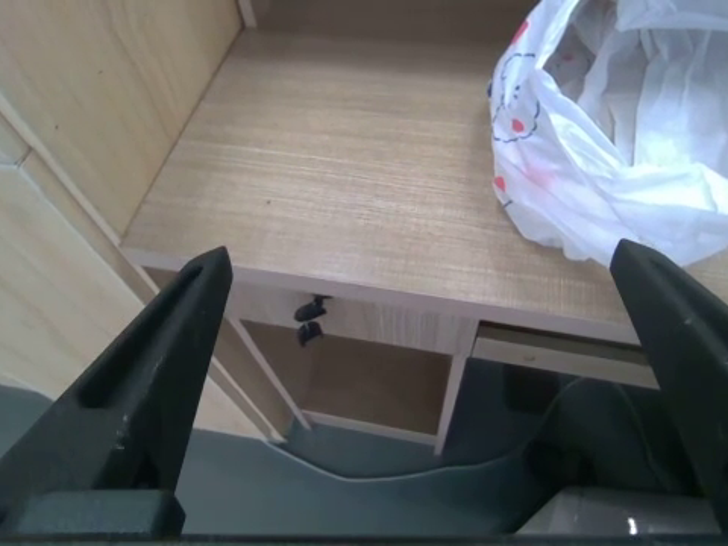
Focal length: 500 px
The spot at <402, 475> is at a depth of 0.997 metres.
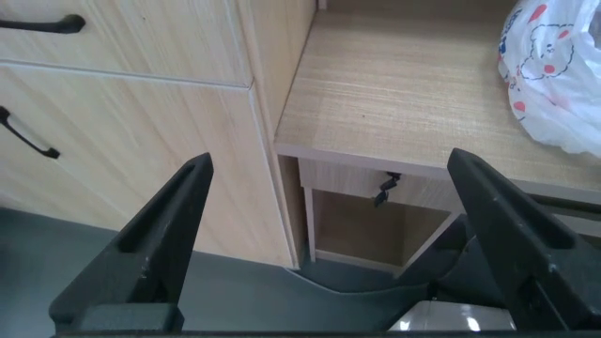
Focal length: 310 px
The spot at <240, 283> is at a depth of 1.041 metres.
